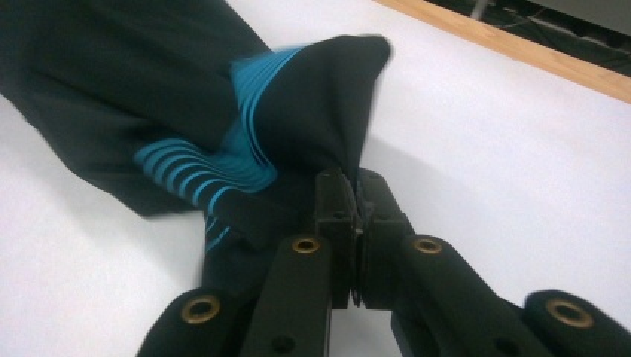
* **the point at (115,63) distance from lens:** 15.4 centimetres
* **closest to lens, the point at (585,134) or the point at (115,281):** the point at (115,281)
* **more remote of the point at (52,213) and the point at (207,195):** the point at (52,213)
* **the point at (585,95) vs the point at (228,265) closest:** the point at (228,265)
